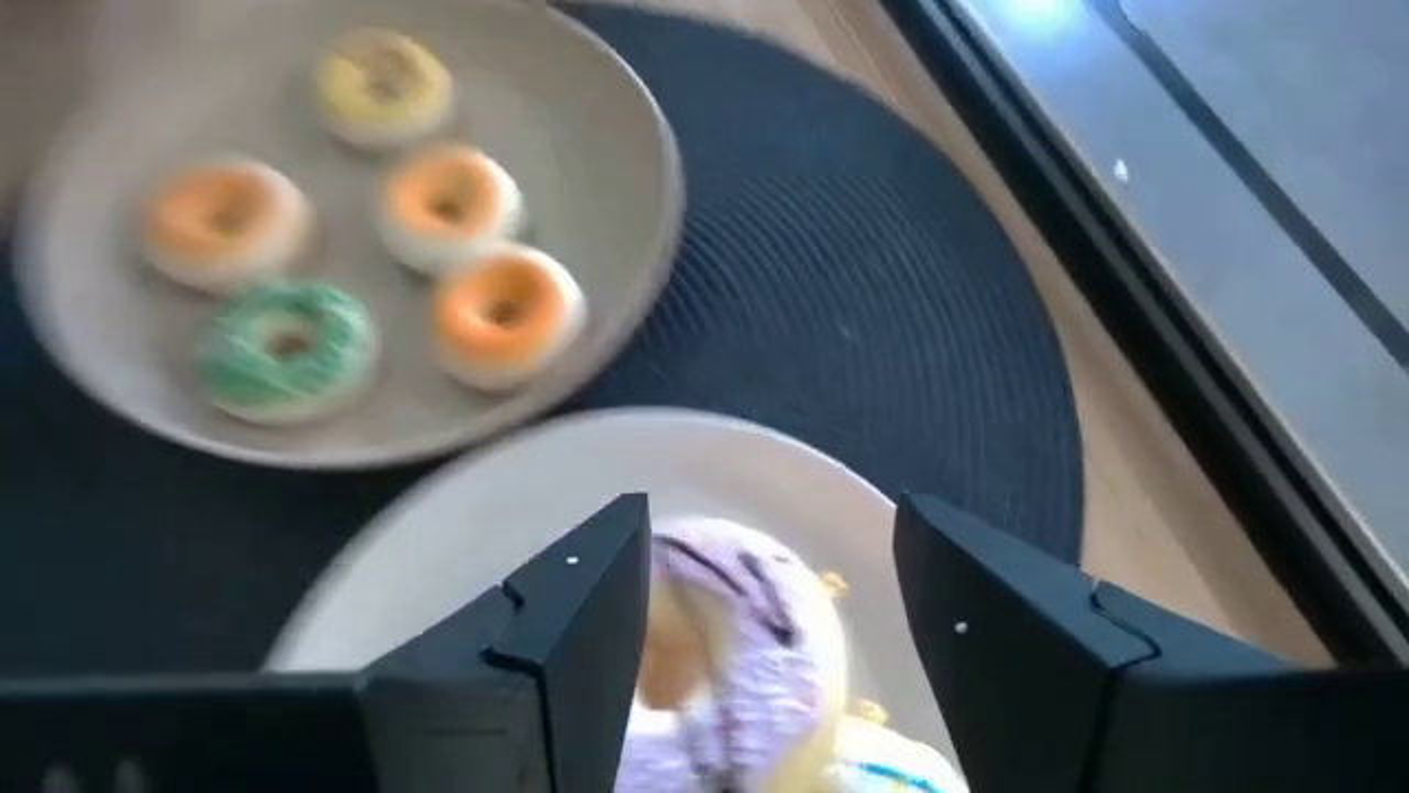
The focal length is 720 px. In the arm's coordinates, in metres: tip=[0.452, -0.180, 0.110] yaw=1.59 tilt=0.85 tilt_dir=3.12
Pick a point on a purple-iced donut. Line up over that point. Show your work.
Purple-iced donut: pixel (738, 639)
Going straight down, the gripper lands at: (752, 603)
Gap right in the image: about -0.003 m
Gap up in the image: about -0.008 m
Image right, in the arm's axes = (cos(yaw), sin(yaw)) = (cos(1.59), sin(1.59)) = (-0.019, 1.000)
Image up, in the arm's axes = (-sin(yaw), cos(yaw)) = (-1.000, -0.019)
Move = gap right * image right + gap up * image up = -0.003 * (-0.019, 1.000) + (-0.008) * (-1.000, -0.019) = (0.008, -0.003) m
Goal = tip + move = (0.452, -0.180) + (0.008, -0.003) = (0.460, -0.183) m
Length of the move = sqrt(0.008^2 + (-0.003)^2) = 0.009 m
Lined up already (within 0.02 m)? 0.009 < 0.02, so yes
